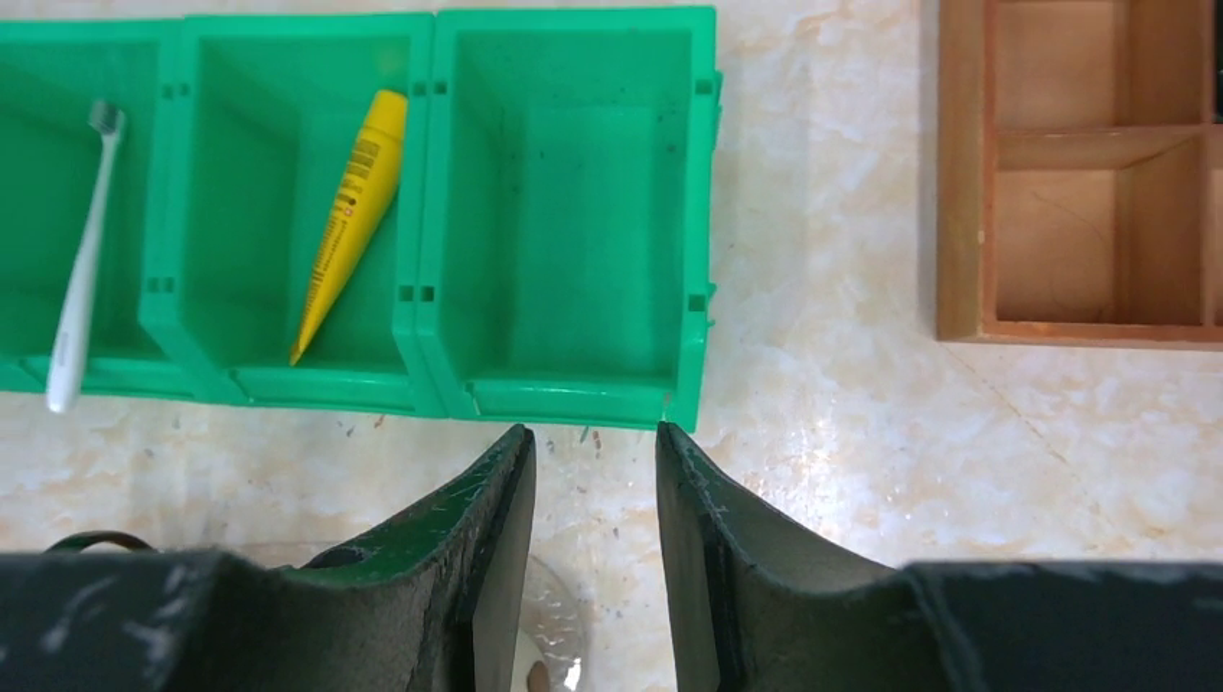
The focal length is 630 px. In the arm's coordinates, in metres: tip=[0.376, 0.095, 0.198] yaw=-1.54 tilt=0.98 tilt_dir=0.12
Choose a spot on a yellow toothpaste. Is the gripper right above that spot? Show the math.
Yellow toothpaste: pixel (346, 216)
Where the gripper would land: (640, 426)
Error right in the picture ≈ -0.148 m
Error up in the picture ≈ 0.105 m
Picture right, in the arm's axes = (cos(yaw), sin(yaw)) = (cos(-1.54), sin(-1.54)) = (0.031, -1.000)
Picture up, in the arm's axes = (-sin(yaw), cos(yaw)) = (1.000, 0.031)
Move = error right · picture right + error up · picture up = -0.148 · (0.031, -1.000) + 0.105 · (1.000, 0.031) = (0.100, 0.151) m
Target = tip + move = (0.376, 0.095) + (0.100, 0.151) = (0.476, 0.246) m
Distance to move = √(0.100² + 0.151²) = 0.181 m
Lined up (within 0.02 m)? 0.181 ≥ 0.02, so no
